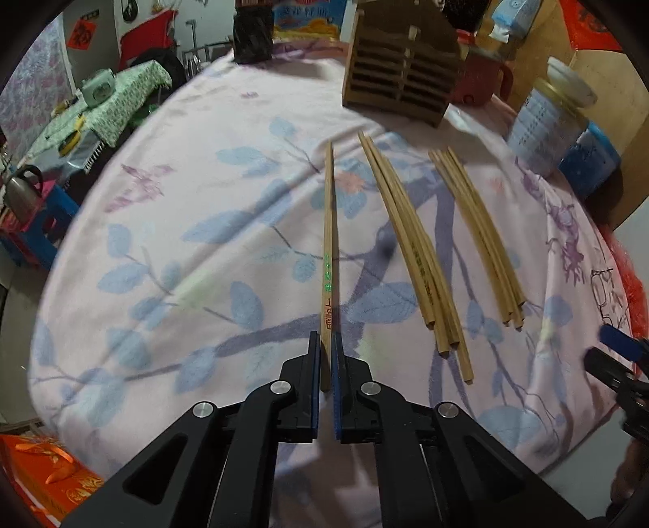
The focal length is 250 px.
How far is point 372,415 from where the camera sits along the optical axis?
6.9cm

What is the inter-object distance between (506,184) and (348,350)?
1.007 feet

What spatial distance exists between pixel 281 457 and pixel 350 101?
1.180 feet

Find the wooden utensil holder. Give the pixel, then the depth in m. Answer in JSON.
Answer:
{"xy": [400, 81], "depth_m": 0.229}

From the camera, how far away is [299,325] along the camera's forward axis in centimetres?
14.1

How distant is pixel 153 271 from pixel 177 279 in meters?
0.022

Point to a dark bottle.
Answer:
(254,36)

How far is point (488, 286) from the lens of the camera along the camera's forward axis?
0.574 ft

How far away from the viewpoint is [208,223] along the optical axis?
16.3 centimetres

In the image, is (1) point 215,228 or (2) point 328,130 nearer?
(1) point 215,228

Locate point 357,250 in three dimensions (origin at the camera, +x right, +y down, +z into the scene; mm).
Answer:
(22, -17, 170)

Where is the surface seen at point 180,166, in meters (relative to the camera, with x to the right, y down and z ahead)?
(-0.134, -0.101, 0.186)

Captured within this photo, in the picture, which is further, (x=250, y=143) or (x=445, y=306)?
(x=250, y=143)

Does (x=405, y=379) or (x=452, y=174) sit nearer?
(x=405, y=379)

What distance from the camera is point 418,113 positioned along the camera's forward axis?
0.883 ft

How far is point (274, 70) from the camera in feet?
1.052

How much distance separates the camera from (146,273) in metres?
0.139

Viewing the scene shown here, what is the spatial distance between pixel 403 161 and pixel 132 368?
11.30 inches

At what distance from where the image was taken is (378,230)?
0.182 metres
